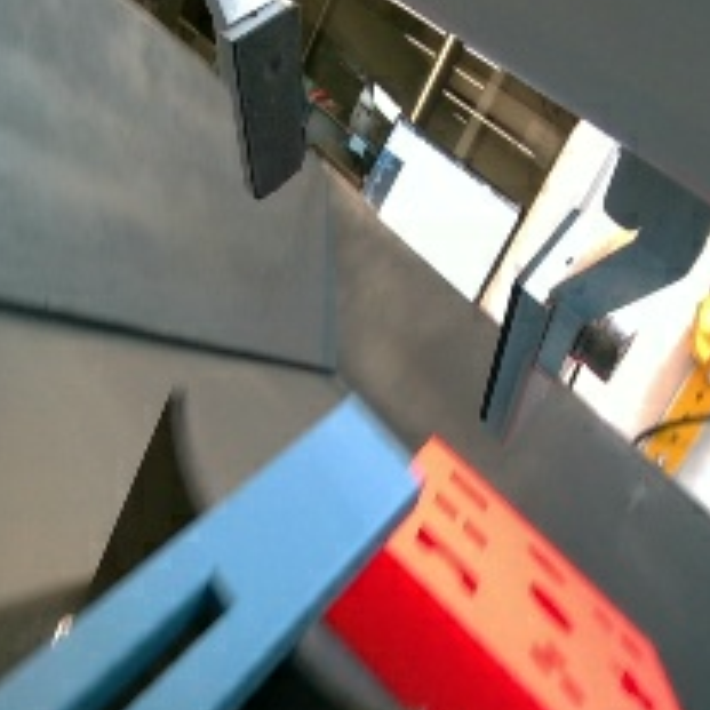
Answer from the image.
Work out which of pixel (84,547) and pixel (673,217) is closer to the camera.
Going with pixel (673,217).
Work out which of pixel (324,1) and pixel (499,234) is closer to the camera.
Going with pixel (499,234).
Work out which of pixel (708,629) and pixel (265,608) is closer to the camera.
Going with pixel (265,608).
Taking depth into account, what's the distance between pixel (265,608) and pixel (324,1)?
5810mm or so.
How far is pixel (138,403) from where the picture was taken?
It's roughly 333mm from the lens.
